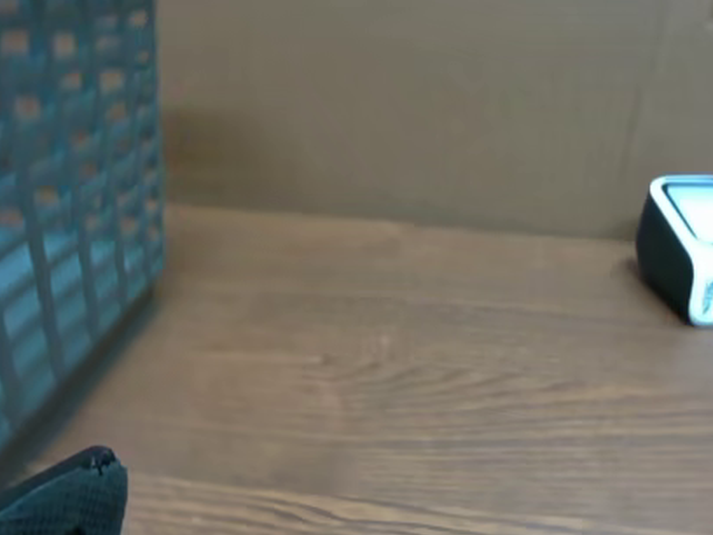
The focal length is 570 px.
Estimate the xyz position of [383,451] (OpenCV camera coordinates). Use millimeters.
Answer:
(16, 108, 331)

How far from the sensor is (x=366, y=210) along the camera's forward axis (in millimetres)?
645

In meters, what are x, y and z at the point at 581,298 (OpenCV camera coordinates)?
(0.199, 0.027, 0.486)

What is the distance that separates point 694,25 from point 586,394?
0.365m

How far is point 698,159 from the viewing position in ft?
1.778

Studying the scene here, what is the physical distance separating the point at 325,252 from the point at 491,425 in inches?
10.53

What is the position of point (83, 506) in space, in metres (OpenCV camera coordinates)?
(-0.040, 0.035, 0.086)

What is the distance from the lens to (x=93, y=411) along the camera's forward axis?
36.4 cm

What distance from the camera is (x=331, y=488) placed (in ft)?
1.010

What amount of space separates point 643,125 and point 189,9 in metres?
0.469

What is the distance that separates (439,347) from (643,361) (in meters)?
0.153

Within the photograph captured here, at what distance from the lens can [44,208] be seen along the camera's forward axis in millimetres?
291

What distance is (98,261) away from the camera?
346 millimetres

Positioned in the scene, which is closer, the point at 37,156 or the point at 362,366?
the point at 37,156

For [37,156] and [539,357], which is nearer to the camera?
[37,156]

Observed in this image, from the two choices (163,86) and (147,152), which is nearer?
(147,152)

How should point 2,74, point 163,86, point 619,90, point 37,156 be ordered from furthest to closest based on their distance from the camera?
point 163,86, point 619,90, point 37,156, point 2,74

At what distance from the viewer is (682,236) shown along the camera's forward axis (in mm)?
441

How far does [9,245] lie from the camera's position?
0.269 m

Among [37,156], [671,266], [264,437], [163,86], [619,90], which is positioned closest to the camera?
[37,156]

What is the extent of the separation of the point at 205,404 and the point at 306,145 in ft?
1.118

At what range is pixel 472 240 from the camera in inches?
23.20

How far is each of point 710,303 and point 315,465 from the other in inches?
13.34
